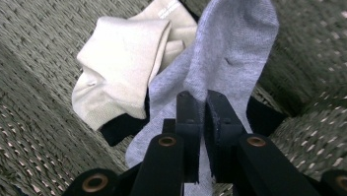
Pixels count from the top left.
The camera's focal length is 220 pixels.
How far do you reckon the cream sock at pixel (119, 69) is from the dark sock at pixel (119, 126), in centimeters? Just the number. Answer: 5.4
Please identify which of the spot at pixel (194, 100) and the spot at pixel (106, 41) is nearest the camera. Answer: spot at pixel (194, 100)
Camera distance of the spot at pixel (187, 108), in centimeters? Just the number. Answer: 9.1
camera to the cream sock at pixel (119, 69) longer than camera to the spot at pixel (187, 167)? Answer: Yes.
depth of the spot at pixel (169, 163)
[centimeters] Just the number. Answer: 6.2
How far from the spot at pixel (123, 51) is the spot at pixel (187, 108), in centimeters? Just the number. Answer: 12.3
